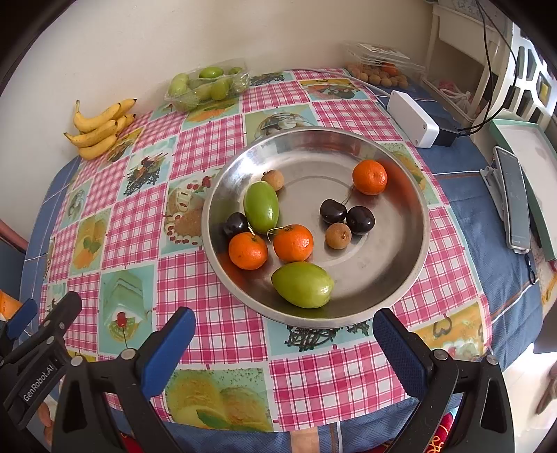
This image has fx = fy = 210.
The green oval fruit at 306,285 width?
3.8 cm

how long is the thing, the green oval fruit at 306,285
5.3 cm

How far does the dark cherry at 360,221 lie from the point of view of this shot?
19.8 cm

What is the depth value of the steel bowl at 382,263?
20.1 cm

